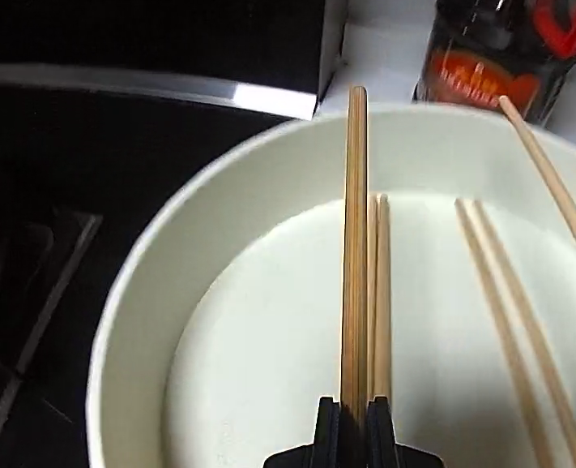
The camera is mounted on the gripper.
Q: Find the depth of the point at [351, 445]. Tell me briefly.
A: Approximately 0.114 m.
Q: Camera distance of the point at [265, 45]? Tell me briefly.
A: Approximately 0.343 m.
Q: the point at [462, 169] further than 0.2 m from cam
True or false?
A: true
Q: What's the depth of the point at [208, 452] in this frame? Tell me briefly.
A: About 0.196 m from the camera.
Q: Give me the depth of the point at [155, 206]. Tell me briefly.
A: Close to 0.314 m.
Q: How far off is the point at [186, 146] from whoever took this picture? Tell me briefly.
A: The camera is 0.349 m from the point at [186, 146].
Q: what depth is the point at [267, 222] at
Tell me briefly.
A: 0.261 m or so.
